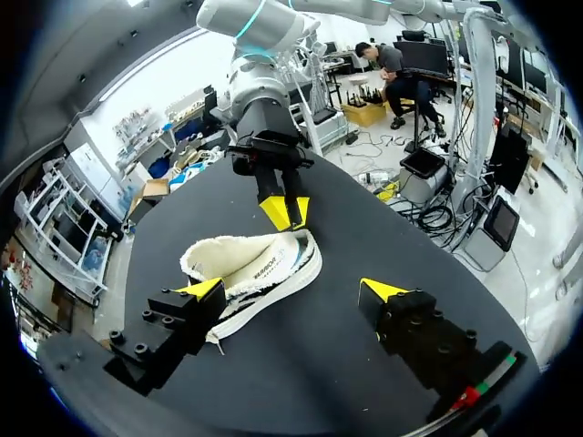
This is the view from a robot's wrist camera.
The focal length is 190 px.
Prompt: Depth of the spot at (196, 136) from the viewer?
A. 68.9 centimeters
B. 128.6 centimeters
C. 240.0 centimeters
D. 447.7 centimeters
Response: B

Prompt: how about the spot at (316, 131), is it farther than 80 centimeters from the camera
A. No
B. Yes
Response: B

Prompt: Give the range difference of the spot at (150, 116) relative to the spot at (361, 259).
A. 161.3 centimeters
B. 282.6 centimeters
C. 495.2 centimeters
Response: B

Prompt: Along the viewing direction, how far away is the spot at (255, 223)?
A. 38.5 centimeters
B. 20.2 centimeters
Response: A

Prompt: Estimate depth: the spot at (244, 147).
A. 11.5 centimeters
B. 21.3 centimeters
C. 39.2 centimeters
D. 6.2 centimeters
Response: B

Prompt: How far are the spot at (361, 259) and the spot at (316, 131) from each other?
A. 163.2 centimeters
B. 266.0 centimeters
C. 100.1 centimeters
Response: A

